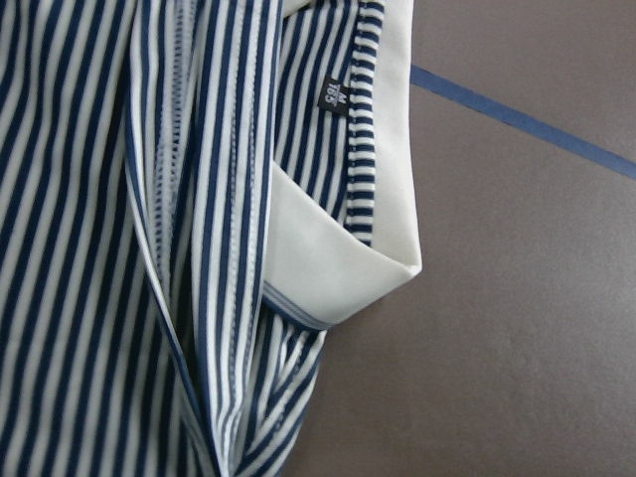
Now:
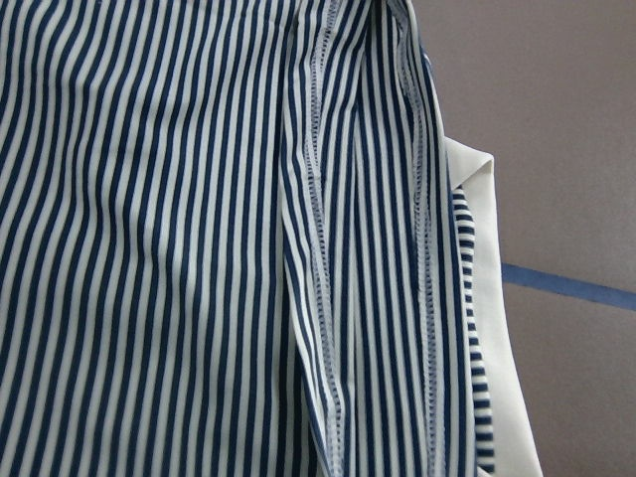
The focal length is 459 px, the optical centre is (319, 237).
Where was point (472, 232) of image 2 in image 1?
[380, 13]
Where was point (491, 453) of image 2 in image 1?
[370, 228]
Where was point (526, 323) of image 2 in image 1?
[431, 130]
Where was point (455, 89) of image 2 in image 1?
out of view
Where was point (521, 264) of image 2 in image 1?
[434, 74]
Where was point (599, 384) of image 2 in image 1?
[501, 203]
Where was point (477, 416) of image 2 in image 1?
[359, 191]
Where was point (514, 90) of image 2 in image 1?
out of view
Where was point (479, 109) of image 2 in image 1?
out of view
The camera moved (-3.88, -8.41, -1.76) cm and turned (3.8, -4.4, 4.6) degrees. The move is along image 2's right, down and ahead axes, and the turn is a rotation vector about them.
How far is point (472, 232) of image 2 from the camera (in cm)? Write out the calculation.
Same point in image 1: (380, 13)
Lens distortion: small
With the camera's turn undone = (380, 13) rotated by (-3.8, 4.4, -4.6) degrees = (397, 42)
Parallax in y = 42 - 232 = -190 px
Pixels from centre = 42 - 237 = -195 px
Depth = (focal length * move down - pixels from centre * move ahead) / parallax = (459 * (-8.41) - (-195) * (-1.76)) / (-190) = (-3860.19 - 343.2) / (-190) = -4203.39 / (-190) = 22.1 cm
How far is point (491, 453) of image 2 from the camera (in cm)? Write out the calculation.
Same point in image 1: (370, 228)
Lens distortion: small
With the camera's turn undone = (370, 228) rotated by (-3.8, 4.4, -4.6) degrees = (406, 253)
Parallax in y = 253 - 453 = -200 px
Pixels from centre = 253 - 237 = 16 px
Depth = (focal length * move down - pixels from centre * move ahead) / parallax = (459 * (-8.41) - 16 * (-1.76)) / (-200) = (-3860.19 - (-28.16)) / (-200) = -3832.03 / (-200) = 19.2 cm
